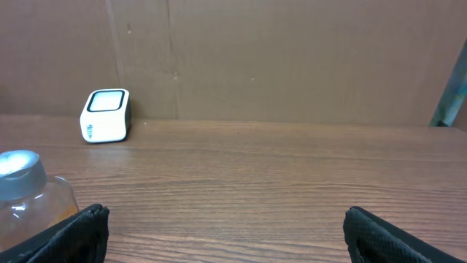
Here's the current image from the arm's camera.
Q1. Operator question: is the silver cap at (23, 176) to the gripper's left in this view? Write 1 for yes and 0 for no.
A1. 1

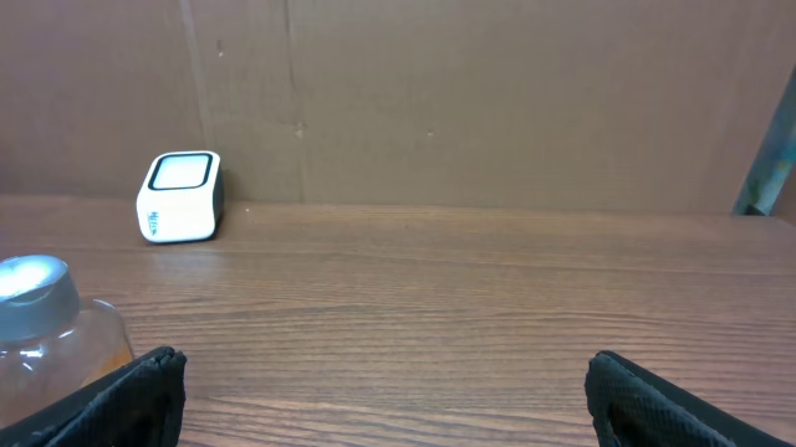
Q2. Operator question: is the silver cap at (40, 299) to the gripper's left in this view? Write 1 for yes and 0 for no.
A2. 1

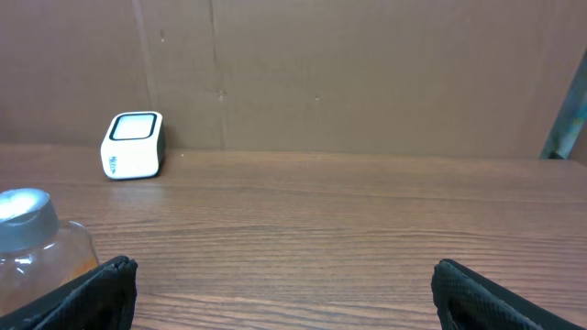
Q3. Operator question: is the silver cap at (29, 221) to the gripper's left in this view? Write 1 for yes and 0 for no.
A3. 1

